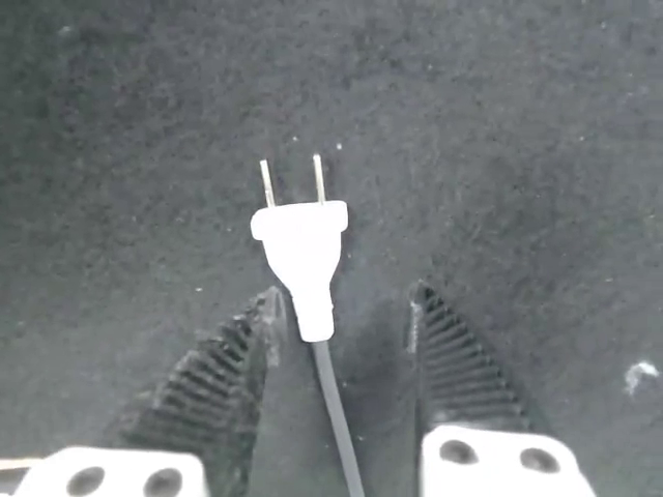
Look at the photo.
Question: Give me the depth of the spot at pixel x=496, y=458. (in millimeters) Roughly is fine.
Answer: Relative to the camera, the spot at pixel x=496, y=458 sits at a depth of 75 mm.

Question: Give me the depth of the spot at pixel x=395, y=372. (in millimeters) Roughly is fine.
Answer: Relative to the camera, the spot at pixel x=395, y=372 sits at a depth of 145 mm.

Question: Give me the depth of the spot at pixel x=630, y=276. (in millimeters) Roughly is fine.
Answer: Relative to the camera, the spot at pixel x=630, y=276 sits at a depth of 147 mm.

